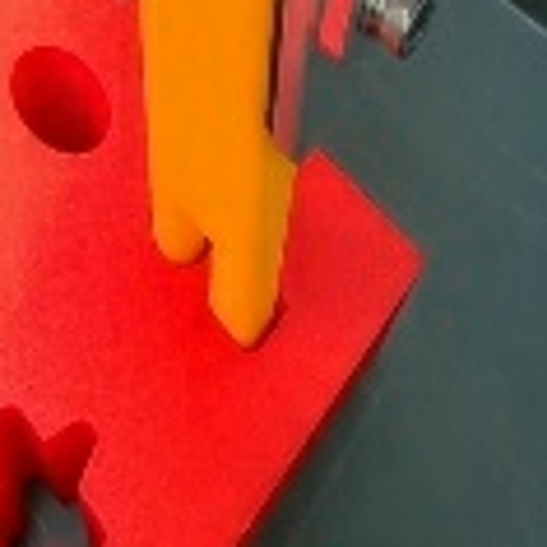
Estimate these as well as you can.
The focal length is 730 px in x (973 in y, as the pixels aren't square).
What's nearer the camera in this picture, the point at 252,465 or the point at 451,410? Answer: point at 252,465
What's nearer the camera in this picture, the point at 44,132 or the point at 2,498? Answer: point at 2,498
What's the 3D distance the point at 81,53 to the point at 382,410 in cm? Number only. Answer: 13.6
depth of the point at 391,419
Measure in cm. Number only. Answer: 25.7
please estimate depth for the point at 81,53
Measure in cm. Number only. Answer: 23.0
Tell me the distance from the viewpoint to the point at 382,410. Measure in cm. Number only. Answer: 25.7
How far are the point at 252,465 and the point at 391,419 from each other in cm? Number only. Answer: 7.8
